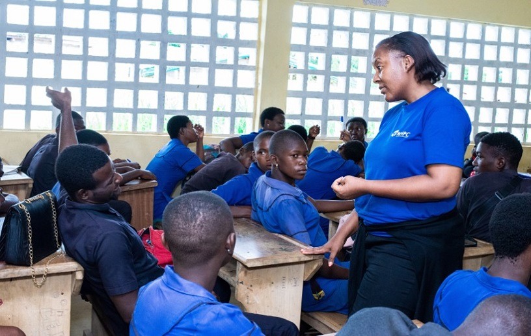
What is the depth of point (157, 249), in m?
2.77
